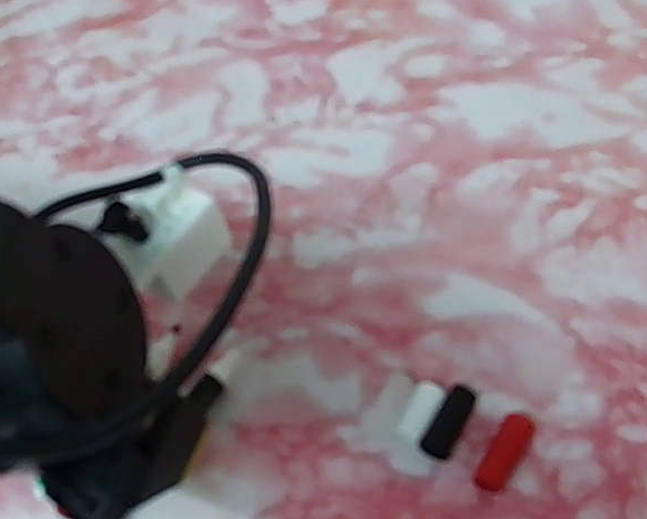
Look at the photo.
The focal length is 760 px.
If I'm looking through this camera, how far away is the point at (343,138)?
50 centimetres

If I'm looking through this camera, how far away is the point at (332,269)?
44 centimetres

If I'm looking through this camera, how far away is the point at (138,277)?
30 centimetres

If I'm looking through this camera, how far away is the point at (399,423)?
37 centimetres

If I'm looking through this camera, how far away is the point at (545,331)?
39 centimetres

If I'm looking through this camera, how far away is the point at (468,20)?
55 centimetres

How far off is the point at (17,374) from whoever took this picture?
18 centimetres

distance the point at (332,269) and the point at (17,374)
28 centimetres

